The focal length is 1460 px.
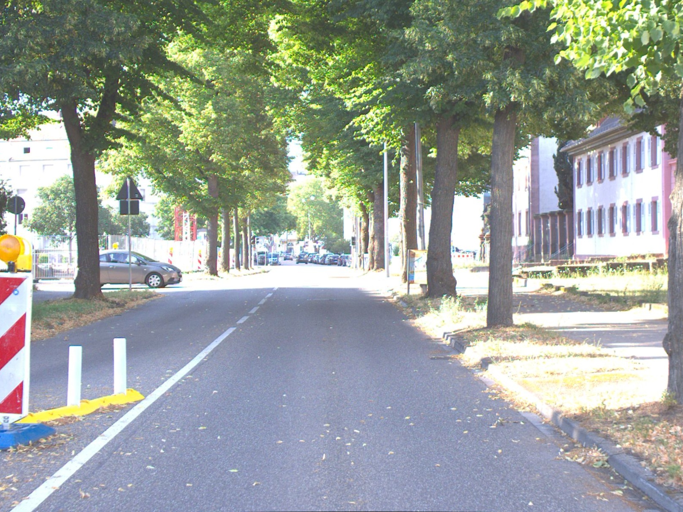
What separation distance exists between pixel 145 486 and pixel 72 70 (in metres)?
14.2

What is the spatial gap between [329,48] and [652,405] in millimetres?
29649

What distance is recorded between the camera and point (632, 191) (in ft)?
244

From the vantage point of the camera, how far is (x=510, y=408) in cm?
1385

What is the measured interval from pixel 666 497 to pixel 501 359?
31.6 feet

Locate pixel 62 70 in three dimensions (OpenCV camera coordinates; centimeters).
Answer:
(-421, -279, 2209)

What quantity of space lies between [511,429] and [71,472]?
3984 millimetres

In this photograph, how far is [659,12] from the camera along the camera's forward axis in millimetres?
11008

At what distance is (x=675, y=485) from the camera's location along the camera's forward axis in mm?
8896

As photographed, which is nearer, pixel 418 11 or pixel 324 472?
pixel 324 472

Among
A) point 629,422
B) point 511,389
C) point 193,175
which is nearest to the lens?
point 629,422

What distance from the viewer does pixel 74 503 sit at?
28.2 feet

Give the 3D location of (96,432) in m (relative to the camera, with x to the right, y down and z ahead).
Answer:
(-1.97, 1.41, 11.78)

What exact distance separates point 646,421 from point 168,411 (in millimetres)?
4411

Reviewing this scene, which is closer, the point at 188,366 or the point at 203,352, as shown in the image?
the point at 188,366

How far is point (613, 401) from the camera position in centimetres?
1331

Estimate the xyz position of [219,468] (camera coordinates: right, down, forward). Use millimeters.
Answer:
(-831, 1443, 9997)

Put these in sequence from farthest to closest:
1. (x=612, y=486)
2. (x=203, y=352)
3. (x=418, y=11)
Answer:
1. (x=418, y=11)
2. (x=203, y=352)
3. (x=612, y=486)

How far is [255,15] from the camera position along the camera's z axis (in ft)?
128

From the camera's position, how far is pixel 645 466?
9.71 metres

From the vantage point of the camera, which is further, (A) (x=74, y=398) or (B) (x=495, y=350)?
(B) (x=495, y=350)

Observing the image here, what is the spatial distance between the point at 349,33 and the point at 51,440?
2989 cm

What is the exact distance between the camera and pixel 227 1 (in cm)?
4046
